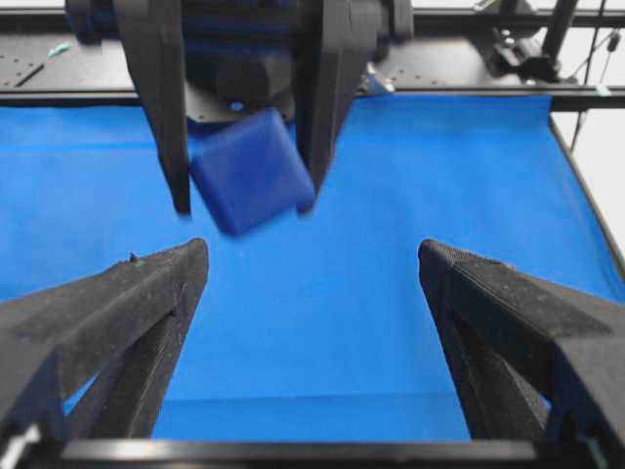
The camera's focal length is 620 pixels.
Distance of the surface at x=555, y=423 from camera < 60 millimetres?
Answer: No.
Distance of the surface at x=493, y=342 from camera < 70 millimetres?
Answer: No.
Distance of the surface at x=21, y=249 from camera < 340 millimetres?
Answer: No.
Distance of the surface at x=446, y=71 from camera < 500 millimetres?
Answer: No.
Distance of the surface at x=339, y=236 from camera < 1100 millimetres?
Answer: Yes.
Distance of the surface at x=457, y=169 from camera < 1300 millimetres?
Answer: Yes.
